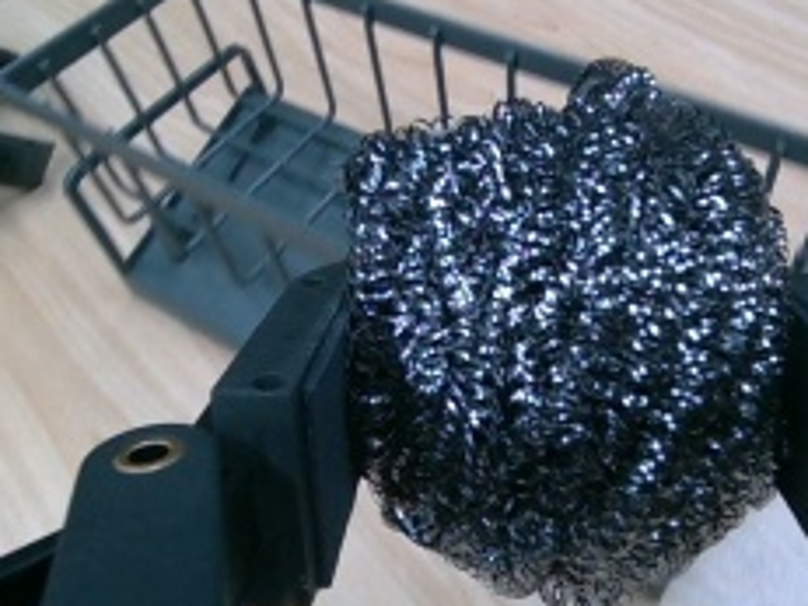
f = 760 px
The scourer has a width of 1.9 inches.
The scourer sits 3.2 inches from the camera.
